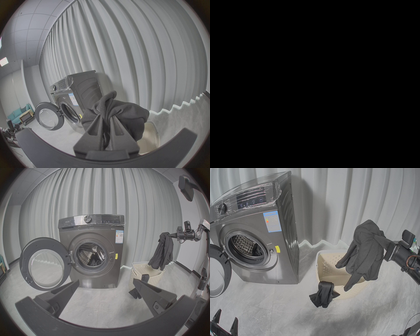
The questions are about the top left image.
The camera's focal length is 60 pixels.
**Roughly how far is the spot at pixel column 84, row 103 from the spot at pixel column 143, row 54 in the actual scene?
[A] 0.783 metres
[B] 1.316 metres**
[A] 0.783 metres

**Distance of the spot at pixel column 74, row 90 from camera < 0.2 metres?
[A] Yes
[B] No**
[B] No

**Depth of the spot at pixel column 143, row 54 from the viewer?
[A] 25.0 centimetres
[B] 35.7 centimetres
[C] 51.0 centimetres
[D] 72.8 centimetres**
[C] 51.0 centimetres

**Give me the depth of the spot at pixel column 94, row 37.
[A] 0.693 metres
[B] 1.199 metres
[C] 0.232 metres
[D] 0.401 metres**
[A] 0.693 metres

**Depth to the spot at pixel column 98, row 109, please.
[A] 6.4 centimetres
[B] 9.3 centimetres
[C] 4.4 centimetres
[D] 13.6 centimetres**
[B] 9.3 centimetres

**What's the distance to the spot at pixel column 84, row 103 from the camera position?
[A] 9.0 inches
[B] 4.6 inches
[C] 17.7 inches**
[C] 17.7 inches

